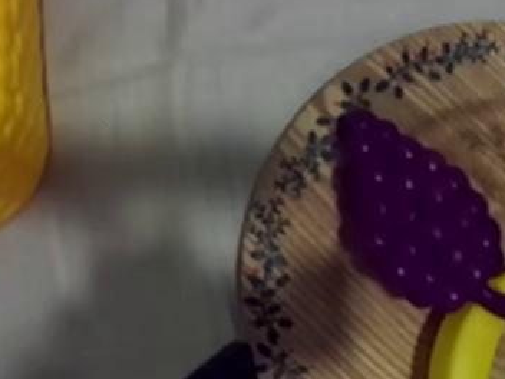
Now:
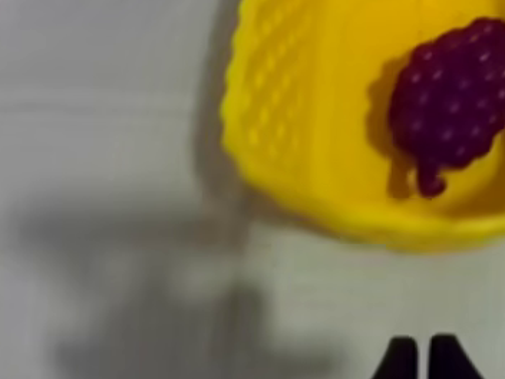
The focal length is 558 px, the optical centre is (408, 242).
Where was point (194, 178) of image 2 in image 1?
out of view
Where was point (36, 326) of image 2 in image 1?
out of view
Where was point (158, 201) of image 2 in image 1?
out of view
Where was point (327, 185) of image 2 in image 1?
out of view
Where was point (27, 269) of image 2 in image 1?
out of view
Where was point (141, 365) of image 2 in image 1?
out of view
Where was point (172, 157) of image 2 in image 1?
out of view
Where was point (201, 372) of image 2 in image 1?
out of view
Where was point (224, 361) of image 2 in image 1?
out of view
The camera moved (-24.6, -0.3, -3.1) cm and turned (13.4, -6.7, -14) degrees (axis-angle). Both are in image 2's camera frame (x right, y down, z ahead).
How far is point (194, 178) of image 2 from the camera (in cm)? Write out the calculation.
Same point in image 1: out of view, so can't triangulate
Depth ≈ 32.8 cm
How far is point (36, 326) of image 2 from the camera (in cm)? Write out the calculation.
Same point in image 1: out of view, so can't triangulate
Depth ≈ 29.7 cm
